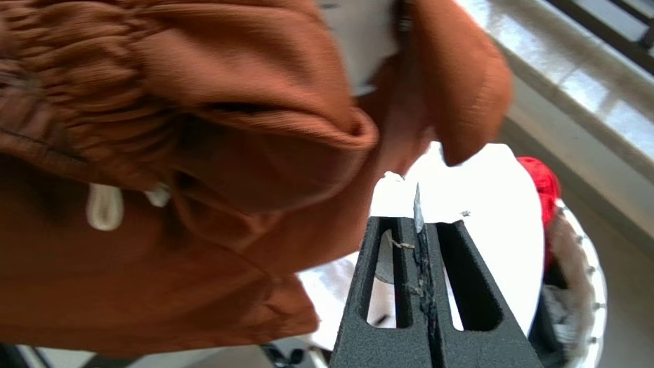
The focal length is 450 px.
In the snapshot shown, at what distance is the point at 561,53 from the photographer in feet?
2.067

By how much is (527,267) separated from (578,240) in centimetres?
8.8

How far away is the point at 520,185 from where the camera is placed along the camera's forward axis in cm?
45.2

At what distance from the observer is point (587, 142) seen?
653 mm

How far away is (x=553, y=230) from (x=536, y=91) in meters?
0.228

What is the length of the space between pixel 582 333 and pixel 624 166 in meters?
0.271

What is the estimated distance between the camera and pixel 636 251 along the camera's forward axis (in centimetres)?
77.3

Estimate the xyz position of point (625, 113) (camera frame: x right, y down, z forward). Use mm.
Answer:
(400, -96, 574)

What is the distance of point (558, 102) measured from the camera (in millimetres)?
644

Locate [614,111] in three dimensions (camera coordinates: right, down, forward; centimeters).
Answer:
(38.8, -9.9, 58.0)

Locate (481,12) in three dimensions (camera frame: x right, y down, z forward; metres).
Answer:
(0.240, -0.266, 0.695)

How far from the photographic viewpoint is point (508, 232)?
44.3cm

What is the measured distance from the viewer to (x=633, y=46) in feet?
1.846

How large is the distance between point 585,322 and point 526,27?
0.428 metres

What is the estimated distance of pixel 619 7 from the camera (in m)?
0.582

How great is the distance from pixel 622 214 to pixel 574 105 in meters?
0.252

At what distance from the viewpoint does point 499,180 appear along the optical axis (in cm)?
44.7
